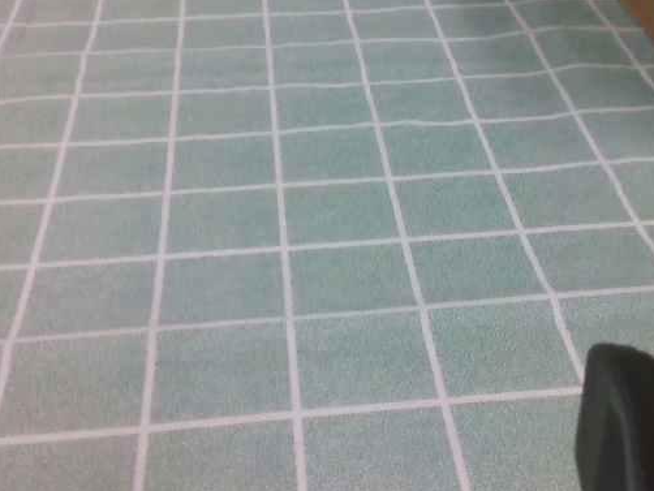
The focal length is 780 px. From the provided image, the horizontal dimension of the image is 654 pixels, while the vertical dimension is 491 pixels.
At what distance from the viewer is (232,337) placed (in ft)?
0.886

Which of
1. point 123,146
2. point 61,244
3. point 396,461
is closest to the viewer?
point 396,461

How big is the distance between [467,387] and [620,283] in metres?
0.077

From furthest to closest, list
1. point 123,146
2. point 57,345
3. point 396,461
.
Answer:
point 123,146 → point 57,345 → point 396,461

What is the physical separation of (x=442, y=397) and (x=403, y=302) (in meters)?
0.042

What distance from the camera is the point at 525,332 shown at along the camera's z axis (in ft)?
0.883

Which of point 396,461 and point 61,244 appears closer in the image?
point 396,461

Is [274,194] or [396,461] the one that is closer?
[396,461]

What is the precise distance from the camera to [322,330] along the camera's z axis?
0.272m

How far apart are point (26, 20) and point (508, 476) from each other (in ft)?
1.176

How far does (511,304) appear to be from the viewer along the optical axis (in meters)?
0.279

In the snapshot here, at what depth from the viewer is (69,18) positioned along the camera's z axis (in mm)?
441

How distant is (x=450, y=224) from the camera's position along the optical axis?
12.21 inches

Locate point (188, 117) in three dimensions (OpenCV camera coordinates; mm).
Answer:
(-65, -60, 368)

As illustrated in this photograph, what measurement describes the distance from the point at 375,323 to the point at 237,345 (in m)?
0.048

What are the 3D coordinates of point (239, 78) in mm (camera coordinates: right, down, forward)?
(-44, -83, 393)

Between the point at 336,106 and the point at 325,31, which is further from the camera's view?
the point at 325,31

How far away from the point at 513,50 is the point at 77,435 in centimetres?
28.8

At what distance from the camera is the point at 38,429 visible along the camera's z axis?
246 millimetres

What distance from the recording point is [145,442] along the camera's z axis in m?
0.241

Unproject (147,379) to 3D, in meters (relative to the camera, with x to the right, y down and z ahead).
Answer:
(-0.058, 0.044, 0.258)

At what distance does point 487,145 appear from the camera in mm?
349

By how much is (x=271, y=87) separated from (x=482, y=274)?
0.510 feet
